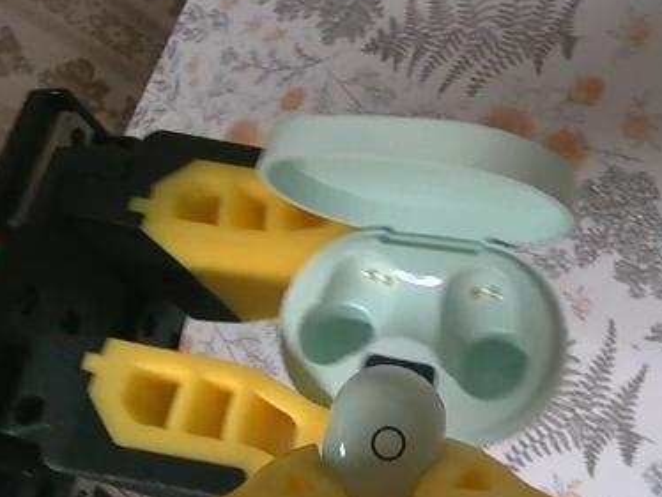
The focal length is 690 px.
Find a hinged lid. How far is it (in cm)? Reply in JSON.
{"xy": [379, 190], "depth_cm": 13.9}
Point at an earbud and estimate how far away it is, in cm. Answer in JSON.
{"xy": [383, 439], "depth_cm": 8.1}
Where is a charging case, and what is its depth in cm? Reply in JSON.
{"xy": [425, 289], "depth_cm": 13.8}
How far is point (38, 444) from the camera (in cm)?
13.1
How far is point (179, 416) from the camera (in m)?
0.131
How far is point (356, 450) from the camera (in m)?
0.082
